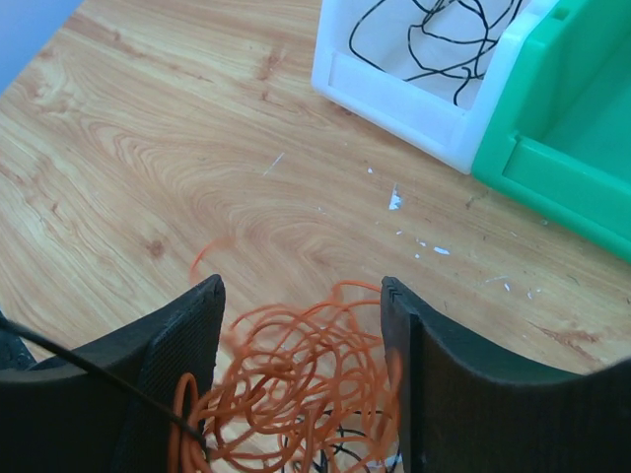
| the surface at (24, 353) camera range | 0.320 meters. |
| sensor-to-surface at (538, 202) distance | 0.193 meters. |
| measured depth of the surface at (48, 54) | 0.480 meters. |
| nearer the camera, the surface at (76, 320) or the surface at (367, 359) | The surface at (367, 359). |
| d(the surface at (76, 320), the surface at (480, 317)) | 0.275 meters. |
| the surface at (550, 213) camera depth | 0.191 meters. |
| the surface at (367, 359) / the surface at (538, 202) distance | 0.113 meters. |
